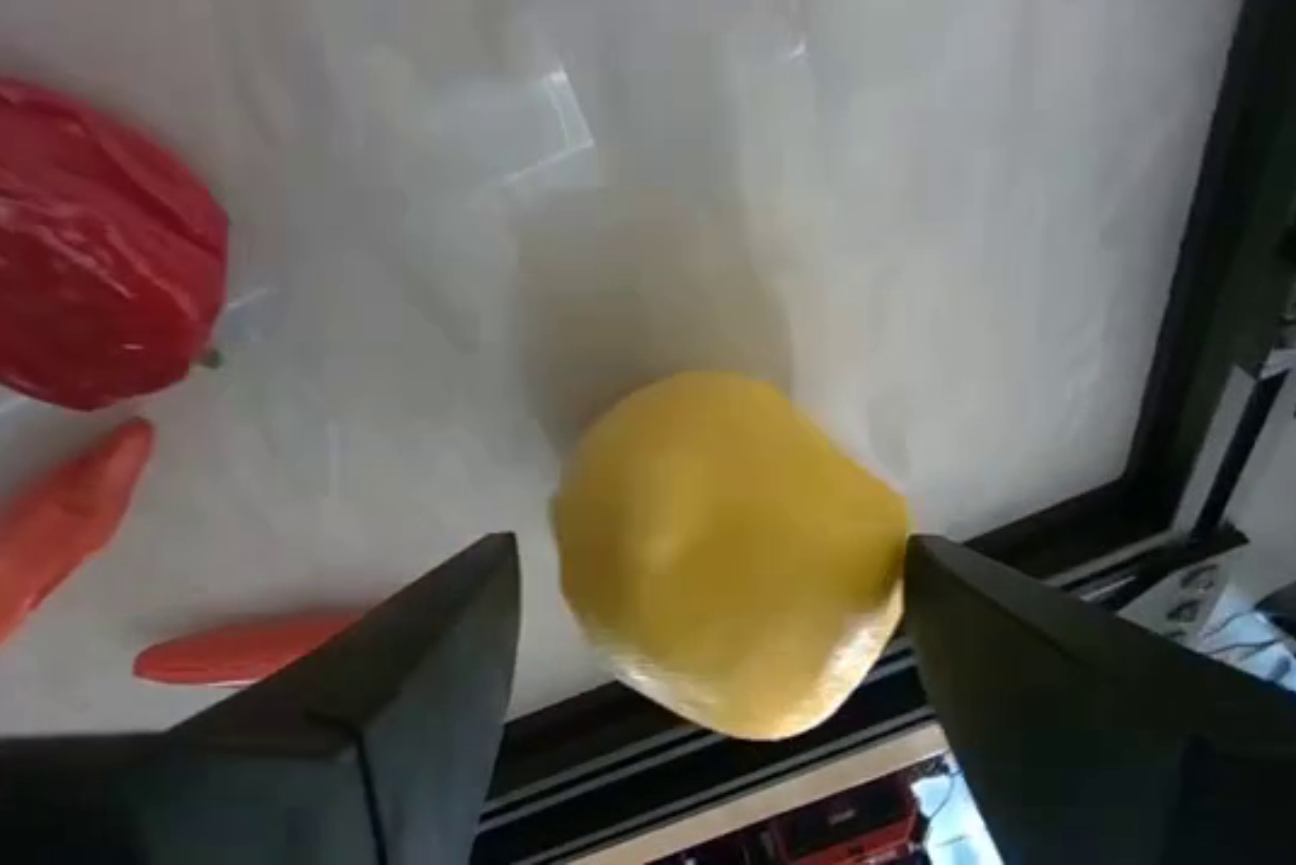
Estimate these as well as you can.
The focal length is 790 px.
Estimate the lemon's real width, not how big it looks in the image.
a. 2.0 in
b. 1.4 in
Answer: a. 2.0 in
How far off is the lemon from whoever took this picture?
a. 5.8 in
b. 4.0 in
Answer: b. 4.0 in
